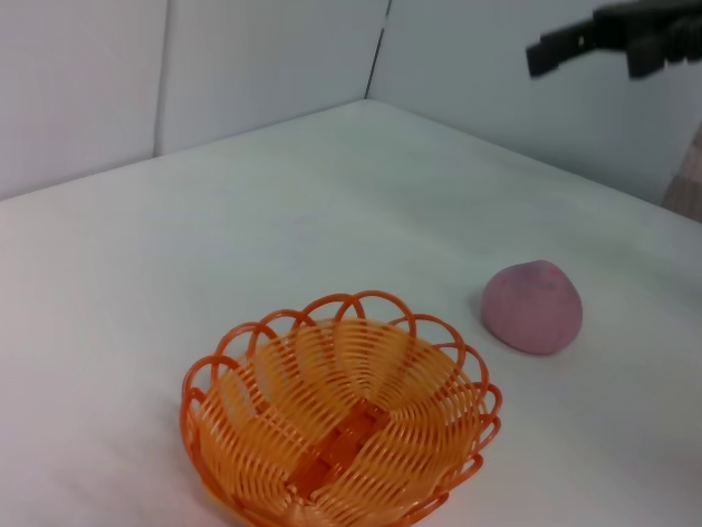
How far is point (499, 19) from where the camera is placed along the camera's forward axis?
2.553 feet

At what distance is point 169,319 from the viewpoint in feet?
1.247

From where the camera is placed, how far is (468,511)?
31.2 cm

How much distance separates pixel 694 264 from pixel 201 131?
0.466m

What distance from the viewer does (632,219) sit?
2.314ft

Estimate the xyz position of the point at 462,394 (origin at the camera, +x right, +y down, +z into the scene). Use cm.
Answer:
(5.6, 6.6, 34.0)

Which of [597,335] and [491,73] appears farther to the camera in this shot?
[491,73]

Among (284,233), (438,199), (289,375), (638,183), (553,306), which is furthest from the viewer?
(638,183)

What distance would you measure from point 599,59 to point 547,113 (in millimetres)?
78

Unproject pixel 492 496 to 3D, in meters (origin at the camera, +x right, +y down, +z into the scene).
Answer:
(0.067, 0.110, 0.324)

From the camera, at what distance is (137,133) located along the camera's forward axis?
1.734 feet

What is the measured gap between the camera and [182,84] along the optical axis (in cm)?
54.7

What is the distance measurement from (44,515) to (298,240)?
0.274m

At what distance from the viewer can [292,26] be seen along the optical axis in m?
0.647

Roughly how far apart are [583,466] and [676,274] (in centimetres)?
31.6

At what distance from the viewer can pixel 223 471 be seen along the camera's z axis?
272 mm

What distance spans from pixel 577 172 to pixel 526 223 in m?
0.222

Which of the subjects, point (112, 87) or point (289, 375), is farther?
point (112, 87)

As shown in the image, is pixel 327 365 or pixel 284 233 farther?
pixel 284 233

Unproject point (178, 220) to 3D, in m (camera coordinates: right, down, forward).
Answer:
(-0.122, -0.030, 0.479)

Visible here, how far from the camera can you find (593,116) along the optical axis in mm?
781

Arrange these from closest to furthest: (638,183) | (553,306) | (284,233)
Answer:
(553,306), (284,233), (638,183)

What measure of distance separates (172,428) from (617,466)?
23.2 cm
